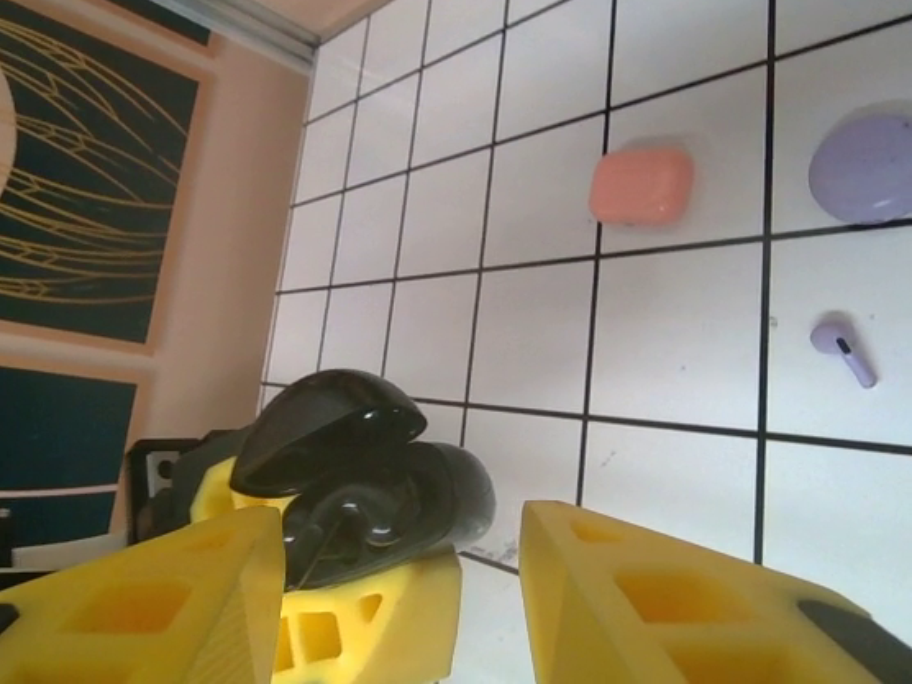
Operator: How far do the fingertips need to slide left or right to match up with the lavender case @ x=866, y=168, in cm? Return JSON. Positive means left.
Robot: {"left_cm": -21.1}
Operator: How much reach is still needed along the approach axis to get level with the salmon case @ x=645, y=184, in cm? Return JSON.
Robot: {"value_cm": 29.3}
Operator: Does the TCP fall short of the lavender case @ x=866, y=168 after 10 centimetres along its heading? Return JSON.
Robot: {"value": true}
Operator: Compared with the jaws, is the salmon case @ x=645, y=184 on the left or the right? Return JSON.
Robot: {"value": "right"}
